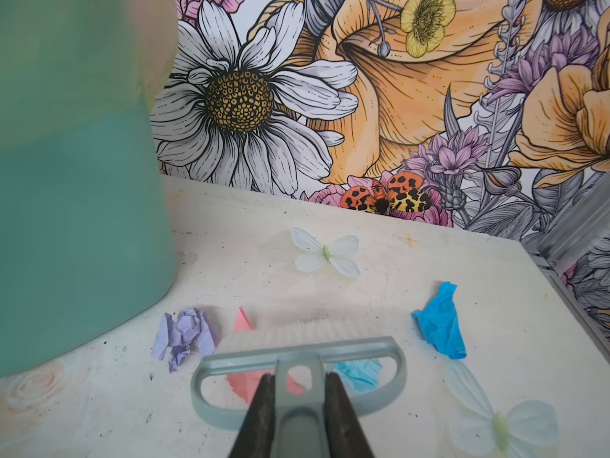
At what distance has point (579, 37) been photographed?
31.0 cm

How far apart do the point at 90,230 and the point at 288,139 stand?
0.967ft

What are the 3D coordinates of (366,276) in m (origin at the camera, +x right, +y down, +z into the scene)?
(0.080, 0.060, 0.339)

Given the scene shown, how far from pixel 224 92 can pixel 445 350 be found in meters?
0.42

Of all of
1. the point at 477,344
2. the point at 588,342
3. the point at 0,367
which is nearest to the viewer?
the point at 0,367

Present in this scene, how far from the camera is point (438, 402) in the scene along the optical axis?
0.23 metres

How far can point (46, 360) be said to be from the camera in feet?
0.67

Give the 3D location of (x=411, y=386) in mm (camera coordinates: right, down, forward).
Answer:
(103, 142, 242)

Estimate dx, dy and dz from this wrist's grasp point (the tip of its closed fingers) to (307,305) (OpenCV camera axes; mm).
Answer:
(5, 29, 200)

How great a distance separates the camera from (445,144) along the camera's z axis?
39.2 cm

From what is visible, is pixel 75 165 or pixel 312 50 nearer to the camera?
pixel 75 165

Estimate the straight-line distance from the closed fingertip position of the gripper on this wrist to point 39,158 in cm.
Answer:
17.2

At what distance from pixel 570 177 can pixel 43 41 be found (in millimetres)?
594

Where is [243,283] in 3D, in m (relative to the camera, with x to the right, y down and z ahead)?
(-0.075, 0.062, 0.302)

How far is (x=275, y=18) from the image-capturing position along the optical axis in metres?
0.32

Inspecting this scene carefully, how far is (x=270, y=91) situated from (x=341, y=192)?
0.19 m

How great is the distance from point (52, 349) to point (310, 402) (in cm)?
25.2

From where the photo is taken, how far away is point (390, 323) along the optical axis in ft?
0.95

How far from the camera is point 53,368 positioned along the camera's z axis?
208 millimetres

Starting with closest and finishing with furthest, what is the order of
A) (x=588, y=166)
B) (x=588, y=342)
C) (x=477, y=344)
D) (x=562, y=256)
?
(x=477, y=344) < (x=588, y=342) < (x=588, y=166) < (x=562, y=256)

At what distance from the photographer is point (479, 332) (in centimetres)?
30.0

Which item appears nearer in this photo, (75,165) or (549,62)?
(75,165)

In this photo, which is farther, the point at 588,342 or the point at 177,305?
the point at 588,342

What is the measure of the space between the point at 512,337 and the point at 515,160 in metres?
0.25

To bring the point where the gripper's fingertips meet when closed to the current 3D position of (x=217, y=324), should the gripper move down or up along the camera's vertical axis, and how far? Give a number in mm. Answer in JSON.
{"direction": "down", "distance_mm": 38}

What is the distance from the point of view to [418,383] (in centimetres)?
24.6

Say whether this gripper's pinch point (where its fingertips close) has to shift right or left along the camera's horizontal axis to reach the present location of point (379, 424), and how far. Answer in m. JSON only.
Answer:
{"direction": "right", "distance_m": 0.066}
